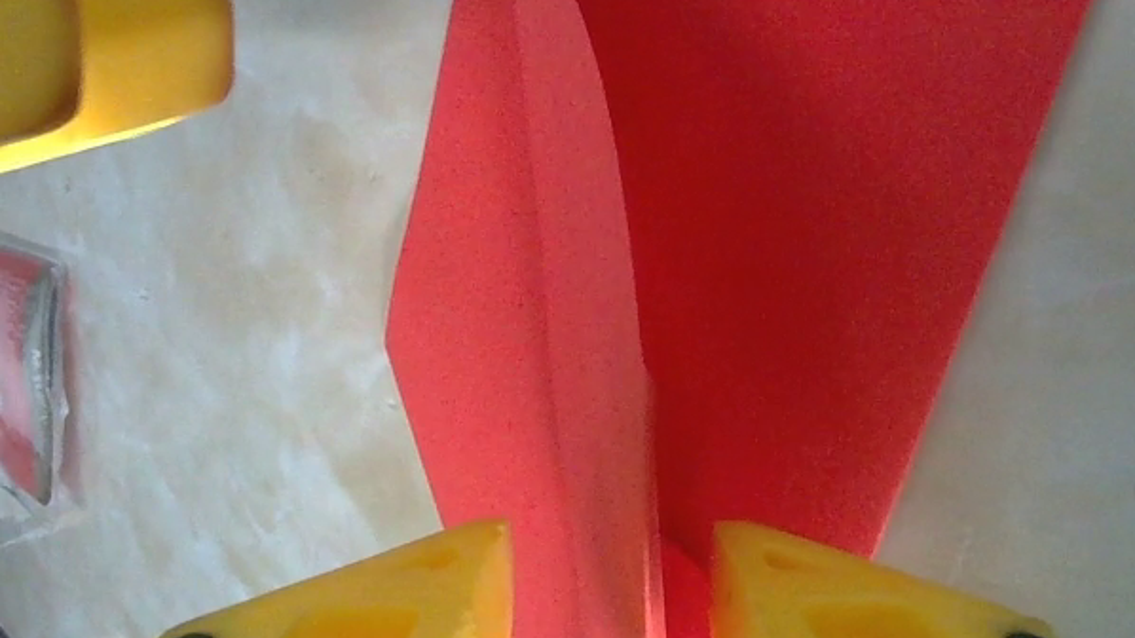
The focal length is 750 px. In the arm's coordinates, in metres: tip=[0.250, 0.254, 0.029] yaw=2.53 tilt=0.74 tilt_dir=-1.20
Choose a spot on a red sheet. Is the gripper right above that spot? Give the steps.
Red sheet: at (832, 2)
Going straight down, the gripper lands at: (690, 511)
Error right in the image ≈ 0.021 m
Error up in the image ≈ 0.068 m
Image right, in the arm's axes = (cos(yaw), sin(yaw)) = (cos(2.53), sin(2.53)) = (-0.819, 0.574)
Image up, in the arm's axes = (-sin(yaw), cos(yaw)) = (-0.574, -0.819)
Move = error right × image right + error up × image up = 0.021 × (-0.819, 0.574) + 0.068 × (-0.574, -0.819) = (-0.056, -0.044) m
Target = tip + move = (0.250, 0.254) + (-0.056, -0.044) = (0.194, 0.210) m
Length of the move = √((-0.056)² + (-0.044)²) = 0.071 m
Lined up (within 0.02 m)? 0.071 ≥ 0.02, so no
